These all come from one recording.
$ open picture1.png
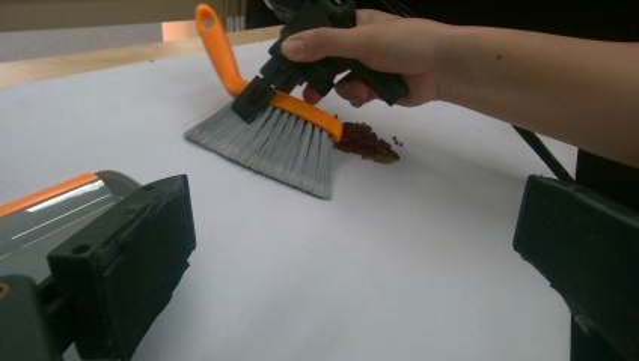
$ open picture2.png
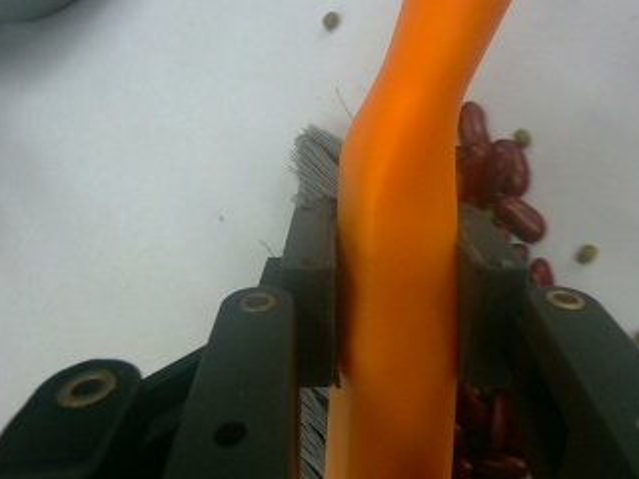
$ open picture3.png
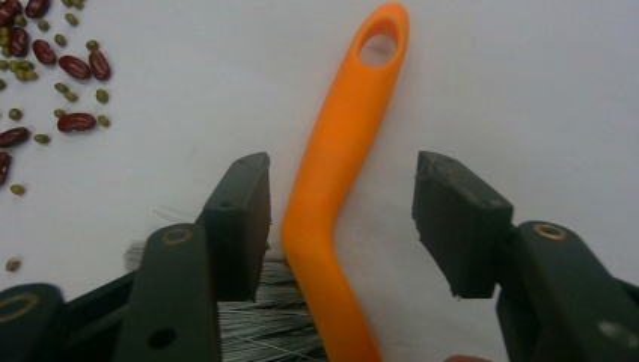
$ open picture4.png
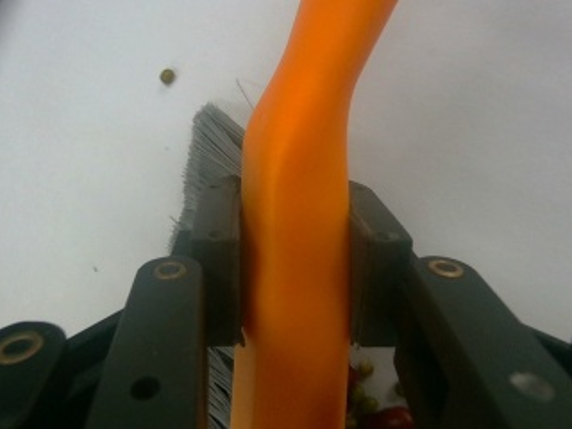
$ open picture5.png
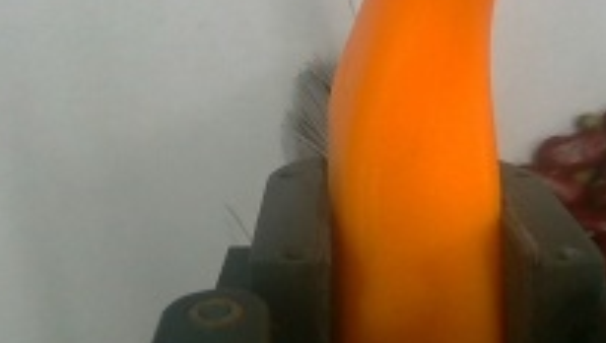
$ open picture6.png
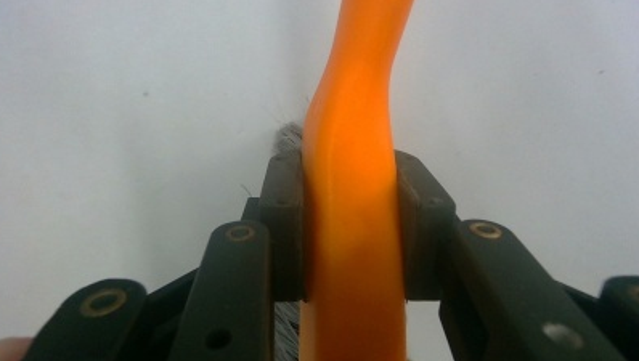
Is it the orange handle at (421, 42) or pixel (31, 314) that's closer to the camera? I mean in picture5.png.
the orange handle at (421, 42)

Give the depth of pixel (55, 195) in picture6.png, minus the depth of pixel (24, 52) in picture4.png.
-0.02 m

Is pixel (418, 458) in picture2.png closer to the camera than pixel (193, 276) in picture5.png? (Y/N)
Y

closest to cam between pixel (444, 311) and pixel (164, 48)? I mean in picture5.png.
pixel (444, 311)

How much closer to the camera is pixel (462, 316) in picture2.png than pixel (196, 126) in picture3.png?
0.07 m

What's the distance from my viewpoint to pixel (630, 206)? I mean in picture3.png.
approximately 0.13 m

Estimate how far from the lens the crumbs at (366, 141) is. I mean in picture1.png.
approximately 0.35 m

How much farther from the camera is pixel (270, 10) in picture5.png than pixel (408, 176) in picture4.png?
0.03 m

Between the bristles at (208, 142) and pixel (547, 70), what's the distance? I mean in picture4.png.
approximately 0.11 m

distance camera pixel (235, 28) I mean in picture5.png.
approximately 0.15 m

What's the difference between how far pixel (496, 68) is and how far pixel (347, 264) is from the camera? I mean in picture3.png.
approximately 0.02 m

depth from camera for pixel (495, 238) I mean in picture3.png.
approximately 0.07 m

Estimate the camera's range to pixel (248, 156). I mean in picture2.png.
approximately 0.16 m

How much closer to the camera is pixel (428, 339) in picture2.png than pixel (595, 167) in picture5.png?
0.06 m

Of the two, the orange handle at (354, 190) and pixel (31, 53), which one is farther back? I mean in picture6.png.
pixel (31, 53)

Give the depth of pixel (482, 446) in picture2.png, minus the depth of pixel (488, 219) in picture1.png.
-0.20 m

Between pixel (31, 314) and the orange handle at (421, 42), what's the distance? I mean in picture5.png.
approximately 0.12 m

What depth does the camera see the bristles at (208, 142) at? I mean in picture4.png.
approximately 0.14 m

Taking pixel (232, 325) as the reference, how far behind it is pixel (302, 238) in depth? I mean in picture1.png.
approximately 0.06 m

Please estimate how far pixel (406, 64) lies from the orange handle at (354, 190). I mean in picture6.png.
approximately 0.11 m

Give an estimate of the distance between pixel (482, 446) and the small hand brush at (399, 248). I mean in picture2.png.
approximately 0.06 m

